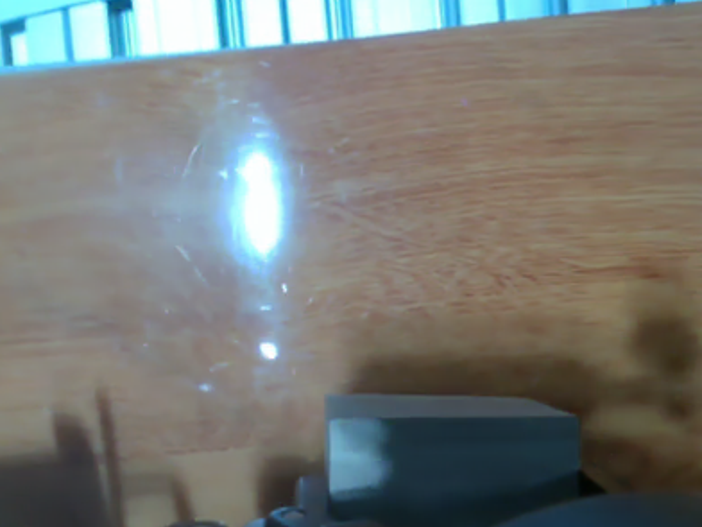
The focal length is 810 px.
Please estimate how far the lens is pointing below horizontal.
86 degrees

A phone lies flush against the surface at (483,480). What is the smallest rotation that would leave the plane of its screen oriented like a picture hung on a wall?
89 degrees

